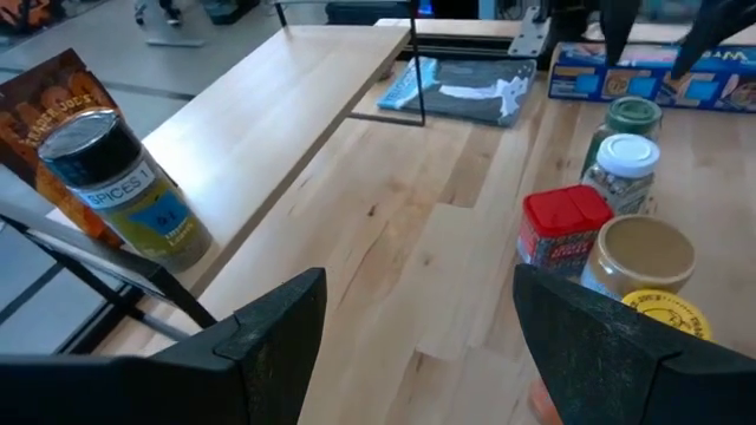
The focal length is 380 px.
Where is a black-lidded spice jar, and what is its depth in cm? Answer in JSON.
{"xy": [92, 154], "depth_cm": 19.3}
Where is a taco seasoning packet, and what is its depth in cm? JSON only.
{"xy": [56, 90], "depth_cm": 24.2}
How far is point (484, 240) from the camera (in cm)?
41.9
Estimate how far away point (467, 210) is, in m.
0.45
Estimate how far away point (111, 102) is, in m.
0.27
